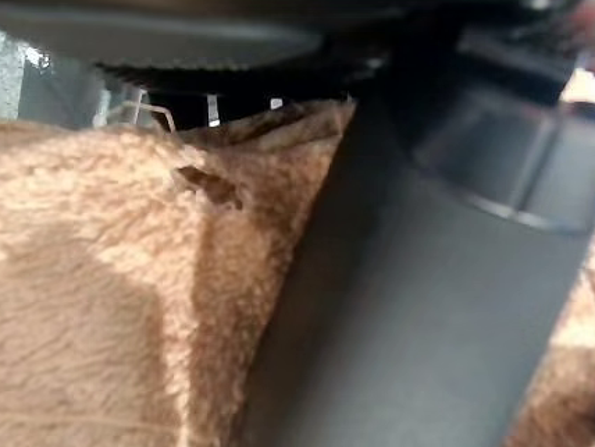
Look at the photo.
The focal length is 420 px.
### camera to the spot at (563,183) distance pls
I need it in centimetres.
The spot at (563,183) sits about 5.7 cm away.

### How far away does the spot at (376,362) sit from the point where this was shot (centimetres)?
Depth: 6.3 cm.

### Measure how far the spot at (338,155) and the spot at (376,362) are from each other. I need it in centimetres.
I'd say 3.2 cm.

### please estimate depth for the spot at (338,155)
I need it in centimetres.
Close to 6.8 cm.

